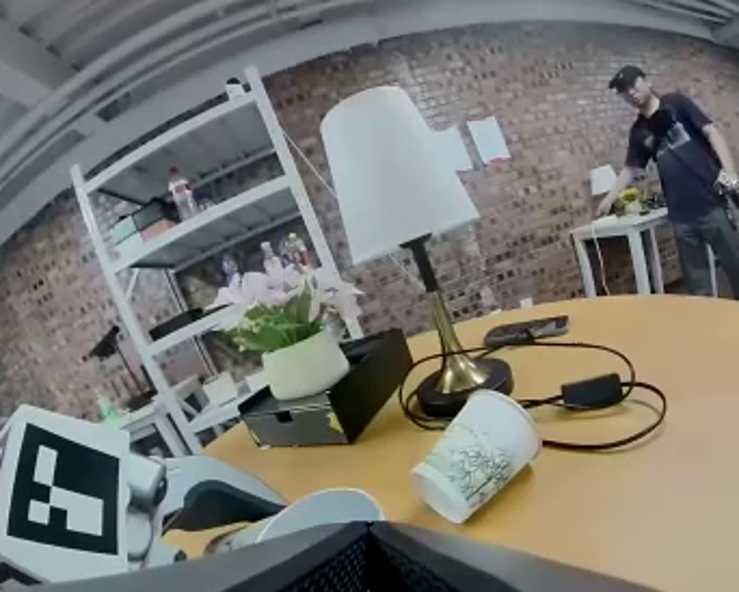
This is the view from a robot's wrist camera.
### Quick check: how far is the lamp at [398, 184] from the spot at [182, 450]? (in feet)
I'd say 5.6 feet.

### Judging by depth only, is the lamp at [398, 184] nearer to the viewer than the spot at [152, 331]?
yes

### Distance from camera to the spot at [182, 450]: does it exceed 3 feet?
yes

### camera to the spot at [649, 230] distance pls
(in feet)
6.8 feet from the camera.

### please estimate depth for the spot at [271, 143]
(in feet)
About 6.1 feet from the camera.

### Find the distance between the spot at [260, 472] and the camera. (in feet)
Depth: 1.3 feet.

### Estimate the camera's range to the spot at [225, 338]. (in feet)
Roughly 6.3 feet from the viewpoint.

### In this photo, does the spot at [180, 132] lie less than 8 feet from the point the shot was taken from?
yes

